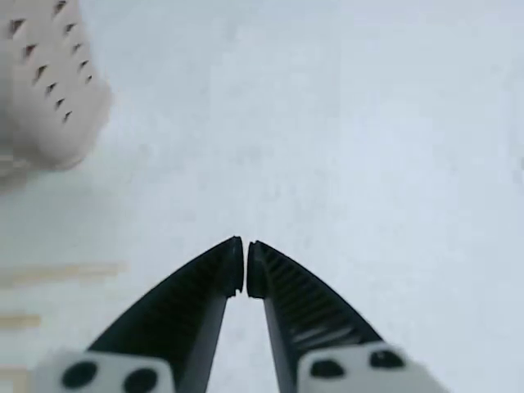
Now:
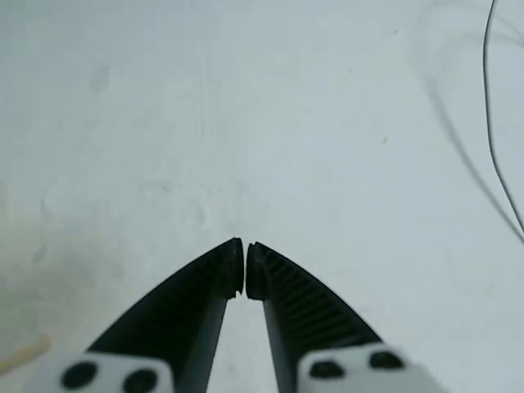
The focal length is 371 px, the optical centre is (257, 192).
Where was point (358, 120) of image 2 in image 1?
[438, 156]
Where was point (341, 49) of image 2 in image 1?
[444, 82]
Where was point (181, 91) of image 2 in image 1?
[286, 74]
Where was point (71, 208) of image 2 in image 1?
[160, 152]
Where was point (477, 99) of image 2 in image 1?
out of view
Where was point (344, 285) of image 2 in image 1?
[378, 303]
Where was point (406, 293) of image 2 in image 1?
[430, 328]
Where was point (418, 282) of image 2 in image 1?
[444, 323]
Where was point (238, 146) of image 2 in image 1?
[322, 144]
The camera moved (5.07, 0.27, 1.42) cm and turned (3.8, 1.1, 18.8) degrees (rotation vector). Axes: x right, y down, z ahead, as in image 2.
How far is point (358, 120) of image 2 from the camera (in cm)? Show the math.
Same point in image 1: (438, 156)
Lens distortion: small
Without the rotation = (438, 156) rotated by (-3.8, -1.1, -18.8) degrees = (411, 126)
Shift in x = 411 - 358 = 53 px
Pixels from centre = 411 - 257 = 154 px
Depth = (focal length * move right - pixels from centre * move ahead) / shift = (371 * 5.07 - 154 * 1.42) / 53 = (1880.97 - 218.68) / 53 = 1662.29 / 53 = 31.4 cm
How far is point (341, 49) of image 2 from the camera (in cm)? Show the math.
Same point in image 1: (444, 82)
Lens distortion: small
Without the rotation = (444, 82) rotated by (-3.8, -1.1, -18.8) degrees = (391, 57)
Shift in x = 391 - 341 = 50 px
Pixels from centre = 391 - 257 = 134 px
Depth = (focal length * move right - pixels from centre * move ahead) / shift = (371 * 5.07 - 134 * 1.42) / 50 = (1880.97 - 190.28) / 50 = 1690.69 / 50 = 33.8 cm
